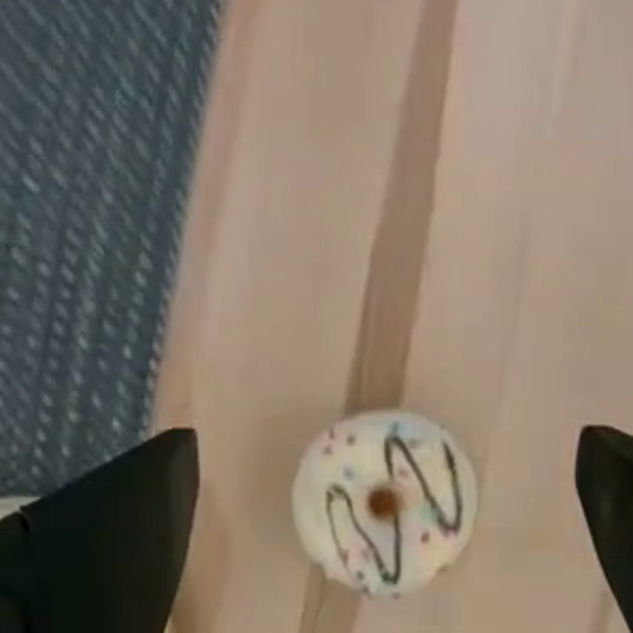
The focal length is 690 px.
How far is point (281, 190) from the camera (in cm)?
19.1
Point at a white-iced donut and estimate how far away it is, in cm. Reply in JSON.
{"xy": [383, 491], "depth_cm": 18.2}
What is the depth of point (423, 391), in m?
0.194
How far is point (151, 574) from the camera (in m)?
0.087
